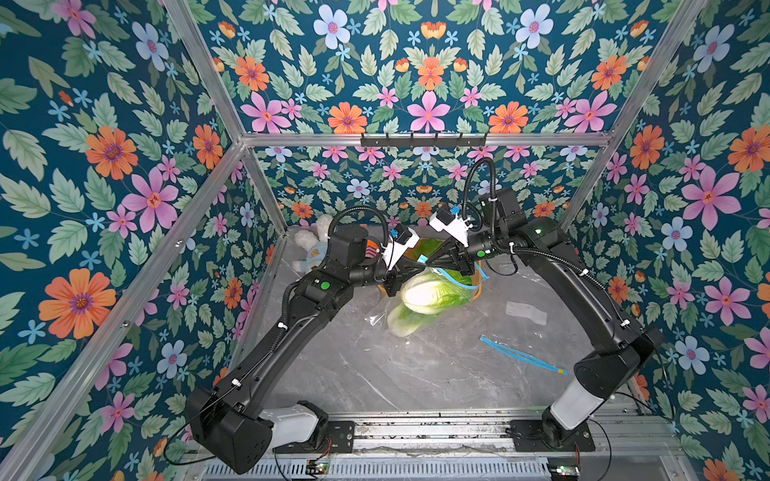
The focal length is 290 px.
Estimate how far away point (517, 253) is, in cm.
51.5
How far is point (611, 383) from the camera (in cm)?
44.5
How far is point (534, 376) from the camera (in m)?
0.851
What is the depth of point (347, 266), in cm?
53.2
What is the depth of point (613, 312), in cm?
44.9
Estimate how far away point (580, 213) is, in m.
1.149
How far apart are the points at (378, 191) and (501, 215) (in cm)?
67.0
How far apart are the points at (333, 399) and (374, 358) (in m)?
0.158
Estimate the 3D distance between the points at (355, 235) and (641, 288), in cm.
86.5
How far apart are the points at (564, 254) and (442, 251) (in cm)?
22.8
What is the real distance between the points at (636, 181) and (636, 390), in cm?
62.5
